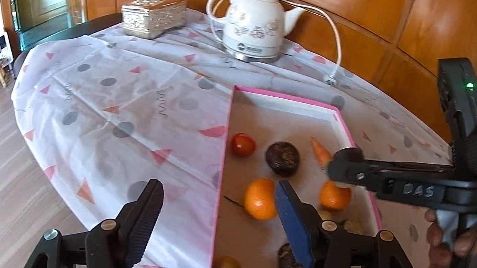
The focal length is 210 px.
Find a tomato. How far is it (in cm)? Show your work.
Location: (243, 144)
Endpoints: (243, 133), (243, 157)
Apparent size = 157 - 133 = 24 px
Actual size ≈ 3.0 cm
Depth = focal length × actual size / apparent size = 210 × 3.0 / 24 = 26.2 cm
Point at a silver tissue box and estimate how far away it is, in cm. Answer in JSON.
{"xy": [152, 20], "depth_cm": 48.9}
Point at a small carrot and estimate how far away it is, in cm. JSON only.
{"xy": [319, 152], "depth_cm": 26.4}
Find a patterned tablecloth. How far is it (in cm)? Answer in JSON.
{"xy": [116, 100], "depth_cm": 31.2}
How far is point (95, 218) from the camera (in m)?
0.195
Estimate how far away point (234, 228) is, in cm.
19.0
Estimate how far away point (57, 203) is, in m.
0.205
